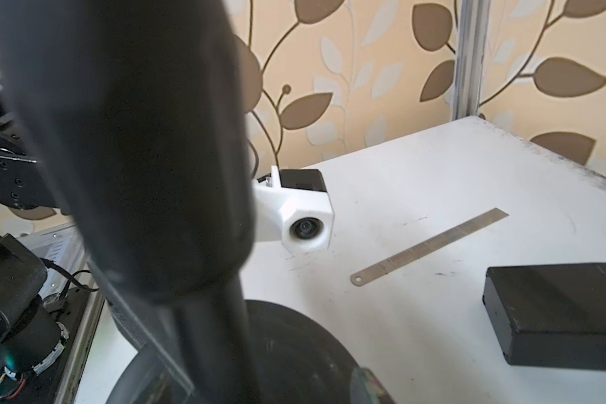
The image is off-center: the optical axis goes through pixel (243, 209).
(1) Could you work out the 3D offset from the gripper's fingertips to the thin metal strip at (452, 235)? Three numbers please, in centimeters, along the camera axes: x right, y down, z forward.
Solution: 24.5, -1.4, 31.8
